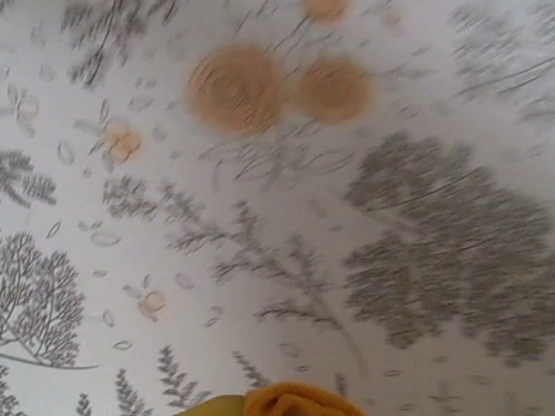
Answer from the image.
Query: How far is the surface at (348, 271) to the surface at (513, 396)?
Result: 8.9 centimetres
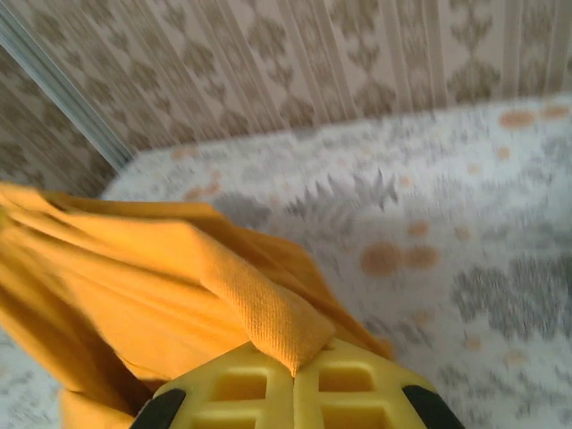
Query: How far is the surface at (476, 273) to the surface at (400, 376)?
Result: 30.5 centimetres
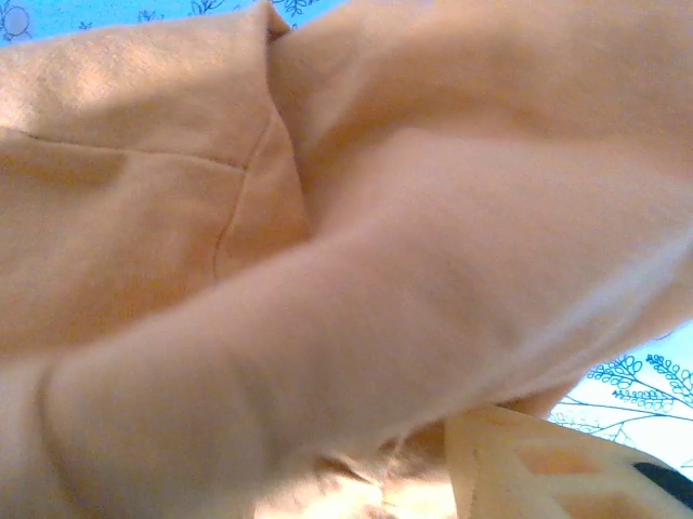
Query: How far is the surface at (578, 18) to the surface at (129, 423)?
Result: 14.0 centimetres
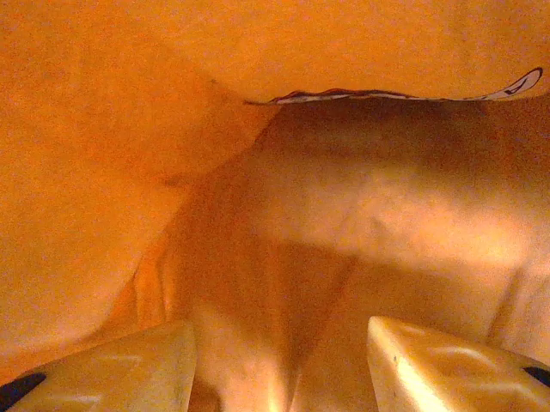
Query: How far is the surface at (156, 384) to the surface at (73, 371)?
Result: 1.6 centimetres
